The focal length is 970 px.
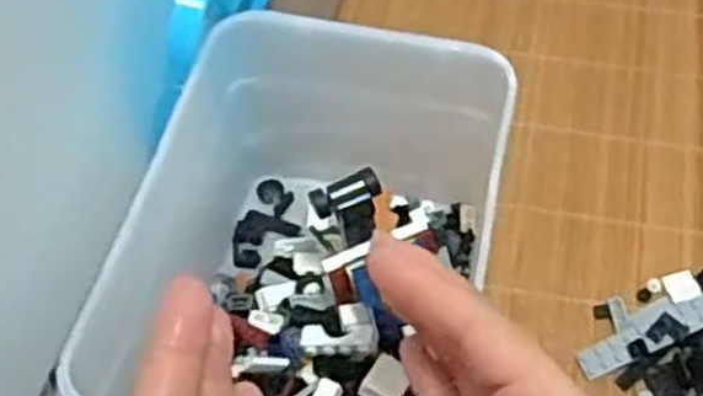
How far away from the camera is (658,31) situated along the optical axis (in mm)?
621

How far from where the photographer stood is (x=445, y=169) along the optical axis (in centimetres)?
55.0

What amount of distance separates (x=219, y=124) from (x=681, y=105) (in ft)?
0.93

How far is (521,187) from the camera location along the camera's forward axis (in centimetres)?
55.6

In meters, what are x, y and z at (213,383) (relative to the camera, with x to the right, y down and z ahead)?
(-0.045, 0.061, 0.330)

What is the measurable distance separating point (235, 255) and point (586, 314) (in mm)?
190

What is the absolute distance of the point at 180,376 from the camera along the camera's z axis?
0.997 feet

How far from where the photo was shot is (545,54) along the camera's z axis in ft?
2.03

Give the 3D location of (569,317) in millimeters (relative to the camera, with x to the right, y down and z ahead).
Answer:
(114, 63, 503)

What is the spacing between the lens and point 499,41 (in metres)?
0.63

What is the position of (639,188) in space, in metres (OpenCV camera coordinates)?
(0.168, -0.005, 0.551)

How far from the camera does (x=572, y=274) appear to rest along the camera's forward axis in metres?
0.52

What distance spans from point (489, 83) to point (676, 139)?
16.8 centimetres

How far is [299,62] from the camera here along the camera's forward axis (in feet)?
1.60

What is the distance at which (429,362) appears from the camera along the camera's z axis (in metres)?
0.33

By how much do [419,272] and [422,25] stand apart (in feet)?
1.20
